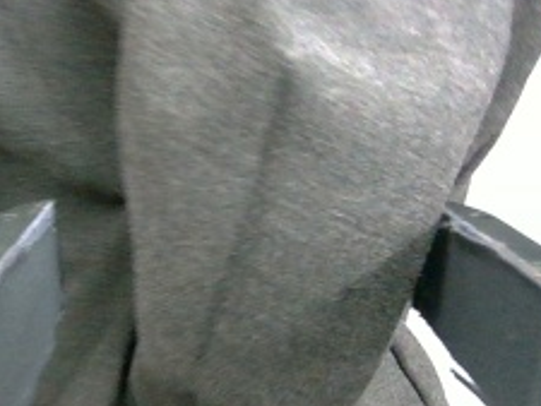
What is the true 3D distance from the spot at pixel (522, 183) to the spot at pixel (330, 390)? 30.3 cm.
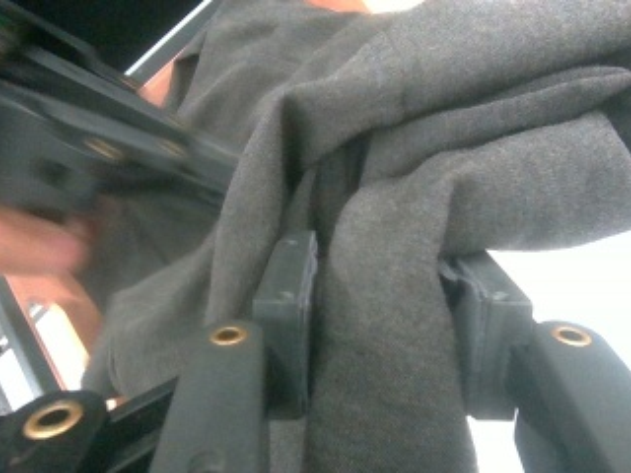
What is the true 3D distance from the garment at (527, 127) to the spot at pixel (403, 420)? 6.6 cm.
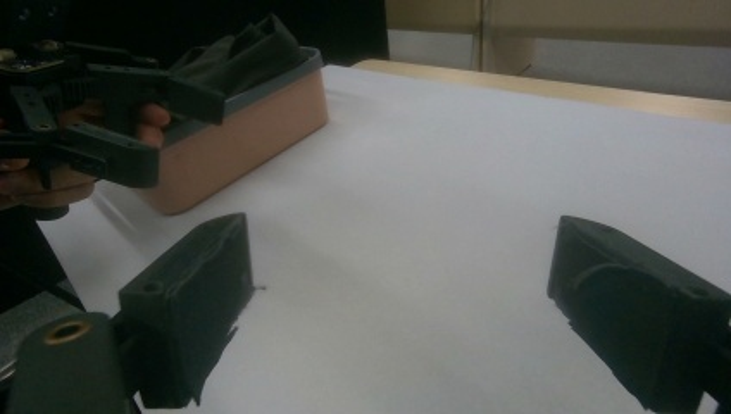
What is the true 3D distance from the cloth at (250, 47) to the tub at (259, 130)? 8.8 cm.
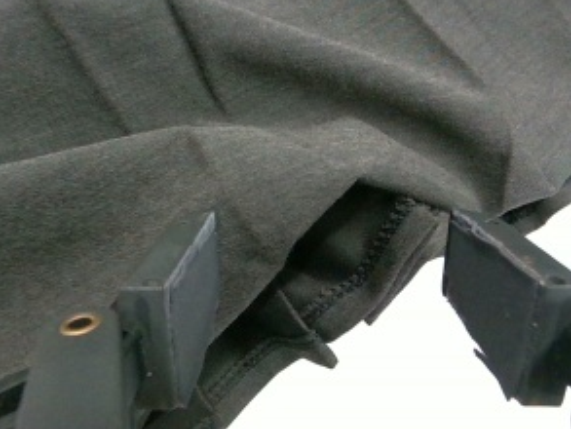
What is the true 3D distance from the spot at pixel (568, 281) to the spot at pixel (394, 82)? 12.2 cm.
